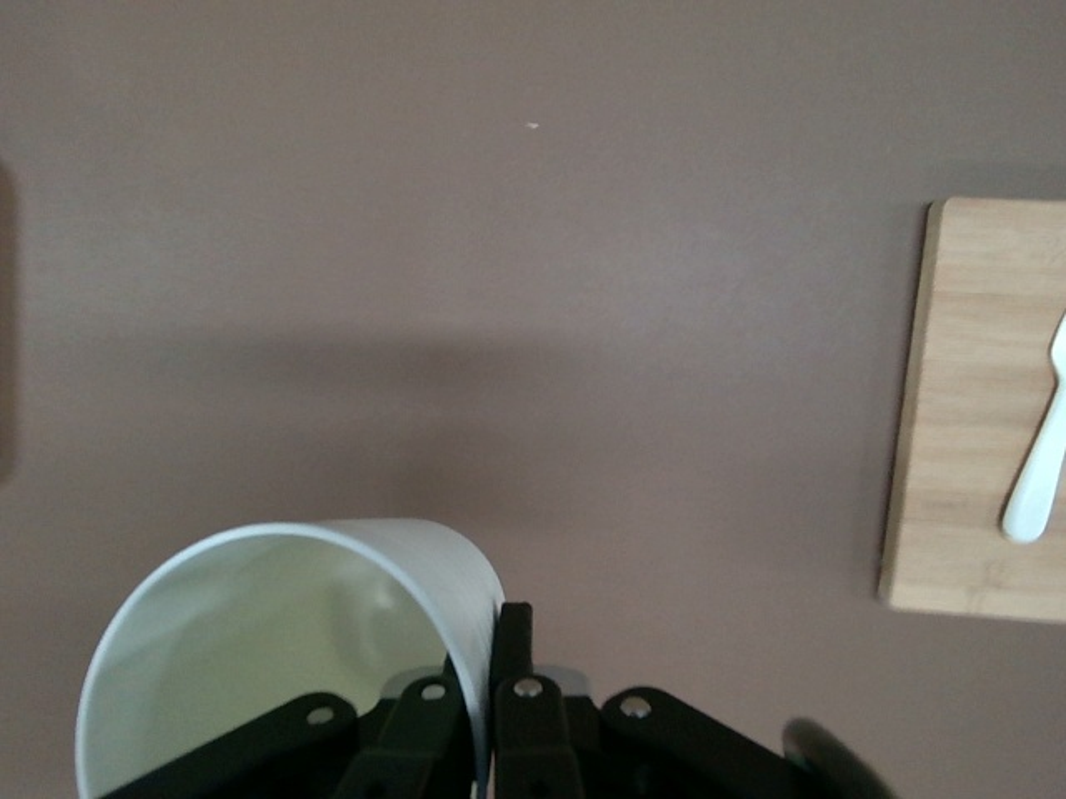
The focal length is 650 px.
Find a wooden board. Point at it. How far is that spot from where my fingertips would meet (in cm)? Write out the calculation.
Where the fingertips would meet: at (494, 636), depth ~ 16.4 cm
Wooden board: at (990, 307), depth ~ 35.6 cm
Forward = object depth - fingertip depth = 35.6 - 16.4 = 19.2 cm
Right of the fingertips ~ 26.3 cm
Down from the fingertips ~ -11.3 cm
Total distance = sqrt(forward**2 + right**2 + down**2) = sqrt(19.2**2 + 26.3**2 + (-11.3)**2) = 34.5 cm
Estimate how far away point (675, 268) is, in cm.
37.4
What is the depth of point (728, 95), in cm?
36.0
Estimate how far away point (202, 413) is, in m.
0.399
